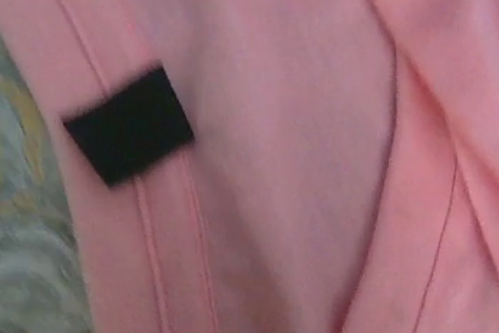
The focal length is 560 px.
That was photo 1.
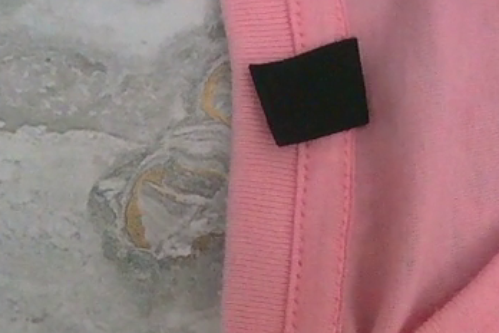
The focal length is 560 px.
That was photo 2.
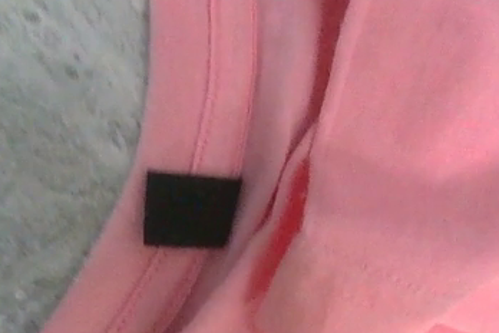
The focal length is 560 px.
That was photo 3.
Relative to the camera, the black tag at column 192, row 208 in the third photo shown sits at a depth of 12 centimetres.
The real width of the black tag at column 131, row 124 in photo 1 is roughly 2 centimetres.
